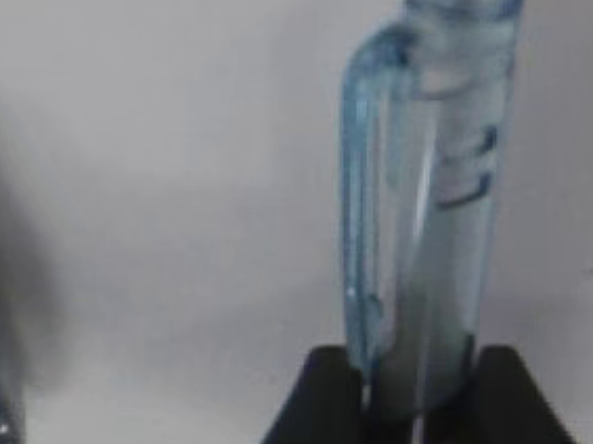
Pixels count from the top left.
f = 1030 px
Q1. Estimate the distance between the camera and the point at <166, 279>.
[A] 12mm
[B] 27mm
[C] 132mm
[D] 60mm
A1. C

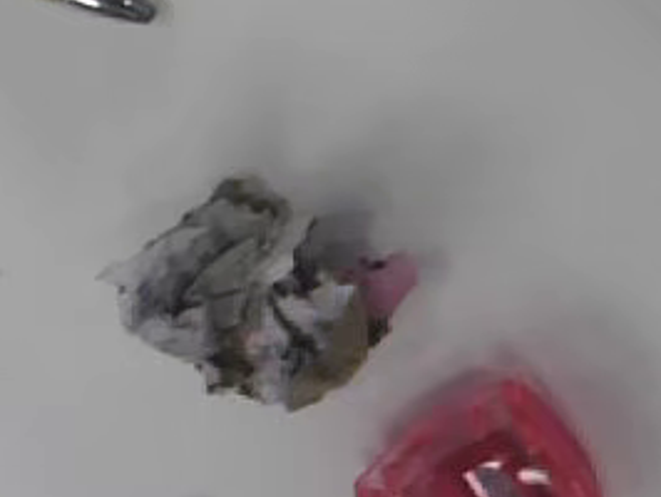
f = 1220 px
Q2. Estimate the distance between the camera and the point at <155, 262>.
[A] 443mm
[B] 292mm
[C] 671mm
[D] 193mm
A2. D

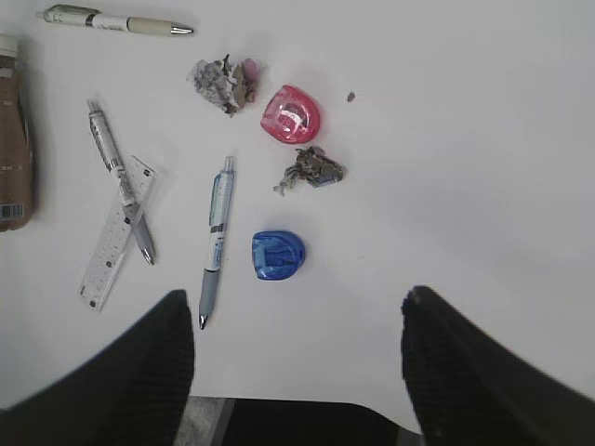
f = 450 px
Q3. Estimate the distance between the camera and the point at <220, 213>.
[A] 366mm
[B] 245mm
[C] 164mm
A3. A

